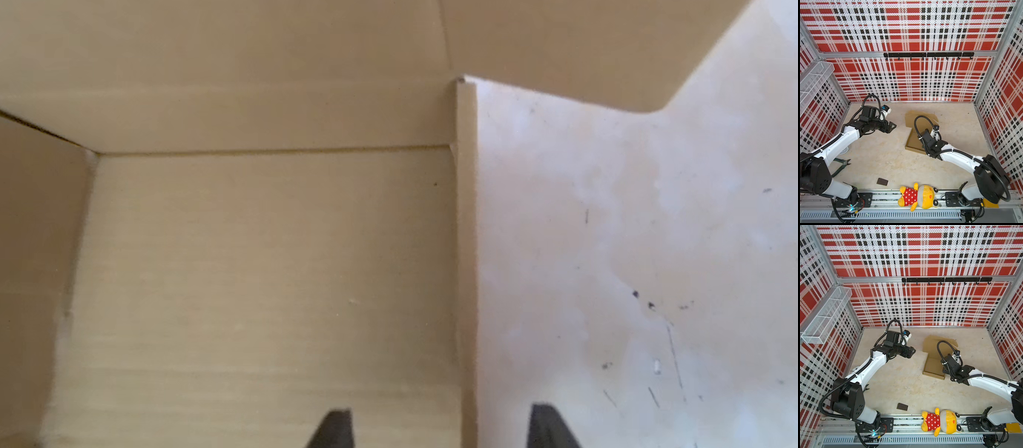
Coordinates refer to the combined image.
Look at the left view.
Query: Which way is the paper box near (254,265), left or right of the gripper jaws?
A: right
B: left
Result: B
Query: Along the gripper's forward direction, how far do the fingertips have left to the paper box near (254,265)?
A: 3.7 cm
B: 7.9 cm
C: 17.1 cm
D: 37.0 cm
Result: B
